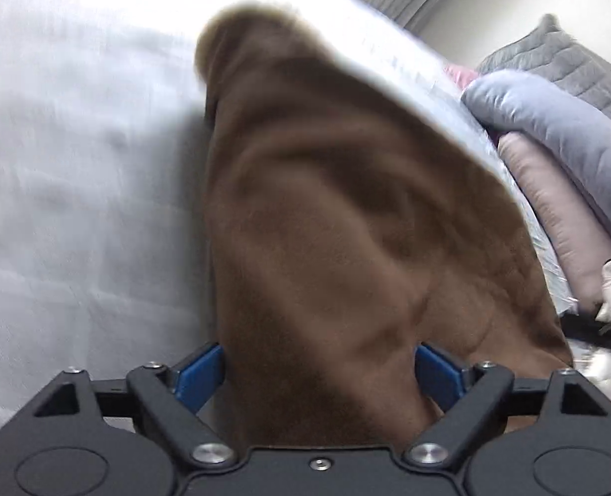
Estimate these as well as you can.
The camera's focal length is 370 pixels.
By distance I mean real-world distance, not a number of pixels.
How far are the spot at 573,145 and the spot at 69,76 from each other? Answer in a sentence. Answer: As the crow flies, the spot at 573,145 to the spot at 69,76 is 107.7 centimetres.
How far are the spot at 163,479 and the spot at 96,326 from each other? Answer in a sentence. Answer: As the crow flies, the spot at 163,479 to the spot at 96,326 is 14.4 centimetres.
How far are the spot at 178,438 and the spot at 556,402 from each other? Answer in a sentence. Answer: As the crow flies, the spot at 178,438 to the spot at 556,402 is 8.9 centimetres.
